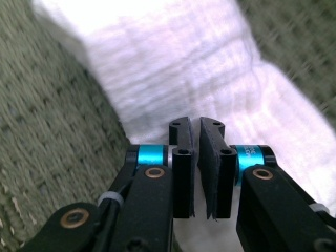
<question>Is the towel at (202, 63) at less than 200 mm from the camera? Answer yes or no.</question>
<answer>yes</answer>
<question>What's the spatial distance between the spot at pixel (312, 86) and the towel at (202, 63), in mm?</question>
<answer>72 mm</answer>
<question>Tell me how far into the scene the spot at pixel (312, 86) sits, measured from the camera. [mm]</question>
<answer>127 mm</answer>
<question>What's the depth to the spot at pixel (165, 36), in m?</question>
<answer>0.113 m</answer>
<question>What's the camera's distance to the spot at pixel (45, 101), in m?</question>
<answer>0.140 m</answer>
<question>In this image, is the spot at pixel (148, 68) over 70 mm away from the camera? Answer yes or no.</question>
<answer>yes</answer>
